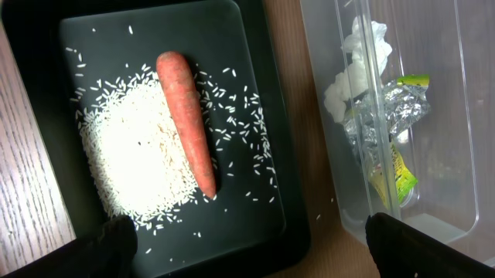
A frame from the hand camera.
to reach the carrot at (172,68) do the jaws go right?
(a) No
(b) Yes
(a) No
In this picture, how far from the camera is the carrot?
(a) 392 millimeters
(b) 215 millimeters
(c) 714 millimeters
(b) 215 millimeters
Can you tell me how I should move the hand, sideways, vertically and forward or back, to get to the black tray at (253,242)?
(a) 5 millimeters right, 144 millimeters down, 121 millimeters forward
(b) 5 millimeters right, 144 millimeters up, 121 millimeters forward
(a) 5 millimeters right, 144 millimeters down, 121 millimeters forward
by how far is the carrot above or below the gripper axis in the wrist cam image
(a) 33 millimeters up
(b) 33 millimeters down
(a) 33 millimeters up
